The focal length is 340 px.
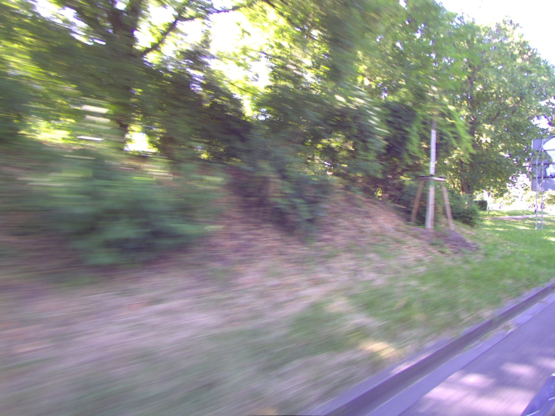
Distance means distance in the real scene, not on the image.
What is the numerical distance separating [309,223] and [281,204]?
2.53 ft

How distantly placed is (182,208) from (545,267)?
7.13 meters

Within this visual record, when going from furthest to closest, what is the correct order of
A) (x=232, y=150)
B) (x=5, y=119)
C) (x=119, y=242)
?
1. (x=232, y=150)
2. (x=5, y=119)
3. (x=119, y=242)

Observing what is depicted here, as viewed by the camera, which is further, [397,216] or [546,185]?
[546,185]

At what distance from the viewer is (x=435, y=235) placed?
286 inches

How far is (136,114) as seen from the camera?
650cm

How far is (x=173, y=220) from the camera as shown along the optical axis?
3.69 meters

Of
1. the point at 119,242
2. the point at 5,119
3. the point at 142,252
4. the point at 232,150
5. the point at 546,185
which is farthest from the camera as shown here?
the point at 546,185

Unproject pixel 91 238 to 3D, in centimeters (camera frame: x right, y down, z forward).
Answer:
(-172, 27, 324)

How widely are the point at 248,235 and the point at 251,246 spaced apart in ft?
1.05

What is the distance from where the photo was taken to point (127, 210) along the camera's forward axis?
3296 mm

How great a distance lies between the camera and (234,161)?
6197 millimetres

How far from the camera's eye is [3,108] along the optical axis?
456cm

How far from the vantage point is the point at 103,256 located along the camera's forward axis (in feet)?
12.1

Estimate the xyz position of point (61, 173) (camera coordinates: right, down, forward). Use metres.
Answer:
(-1.78, -0.27, 2.89)

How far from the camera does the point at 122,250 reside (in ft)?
11.7

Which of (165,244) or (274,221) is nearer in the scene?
(165,244)

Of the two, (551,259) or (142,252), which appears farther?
(551,259)

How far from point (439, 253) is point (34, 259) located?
6.27m

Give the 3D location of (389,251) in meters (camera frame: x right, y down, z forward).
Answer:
(2.00, 0.74, 6.11)

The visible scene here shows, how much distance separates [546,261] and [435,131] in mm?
4113

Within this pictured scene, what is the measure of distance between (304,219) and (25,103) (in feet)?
13.7

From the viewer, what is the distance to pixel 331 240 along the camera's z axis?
5.77 metres
